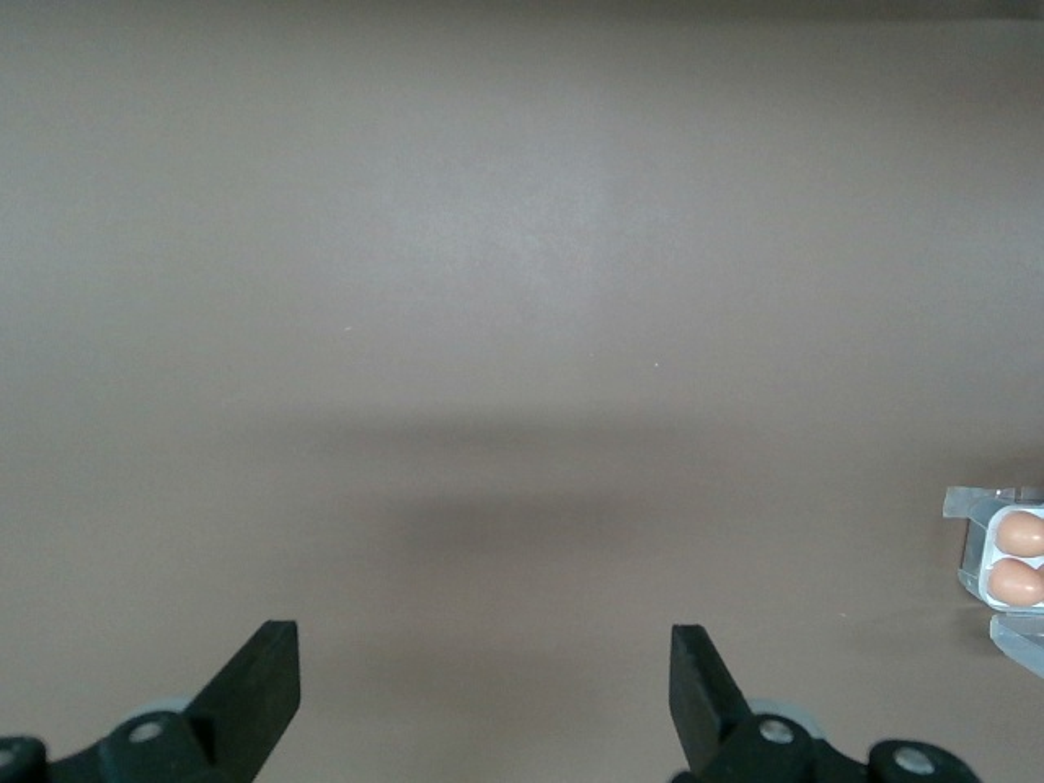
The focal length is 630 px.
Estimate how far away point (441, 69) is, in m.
0.528
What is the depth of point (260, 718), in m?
0.129
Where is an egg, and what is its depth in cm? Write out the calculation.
Pixel: (1020, 530)
Opposite edges: (1020, 511), (1020, 555)
Size in pixels = 555 − 511 = 44 px
True size ≈ 3.9 cm
Distance = focal length × true size / size in pixels = 630 × 3.9 / 44 = 55.8 cm
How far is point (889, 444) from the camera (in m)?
0.586
